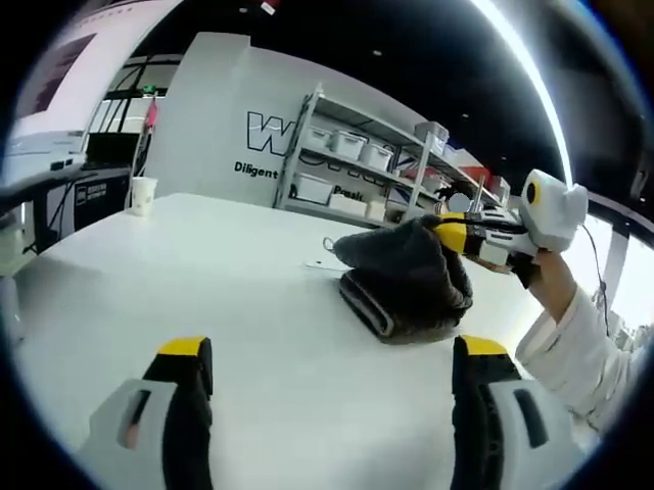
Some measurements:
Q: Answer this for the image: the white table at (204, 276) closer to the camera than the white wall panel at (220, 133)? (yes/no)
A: yes
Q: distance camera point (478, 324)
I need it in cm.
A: 30.6 centimetres
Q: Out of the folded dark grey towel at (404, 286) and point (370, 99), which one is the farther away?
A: point (370, 99)
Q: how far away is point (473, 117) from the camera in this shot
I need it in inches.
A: 93.0 inches
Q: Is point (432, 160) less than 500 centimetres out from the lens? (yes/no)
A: yes
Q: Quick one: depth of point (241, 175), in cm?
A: 230.6 centimetres
